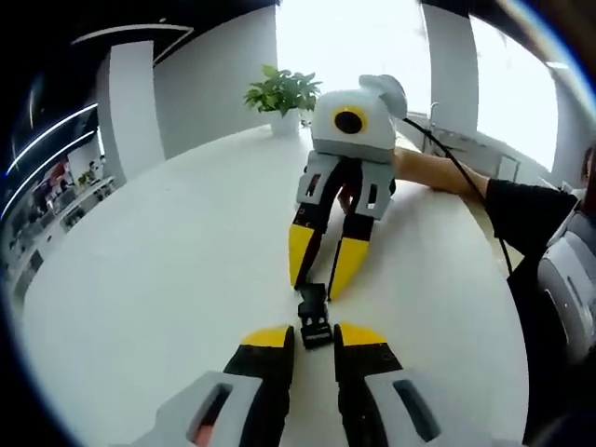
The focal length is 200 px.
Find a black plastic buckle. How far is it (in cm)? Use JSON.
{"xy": [318, 334], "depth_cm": 11.6}
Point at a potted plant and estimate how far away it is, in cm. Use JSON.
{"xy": [286, 92], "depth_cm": 70.4}
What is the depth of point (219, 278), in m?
0.167
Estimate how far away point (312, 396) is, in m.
0.089
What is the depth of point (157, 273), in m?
0.171
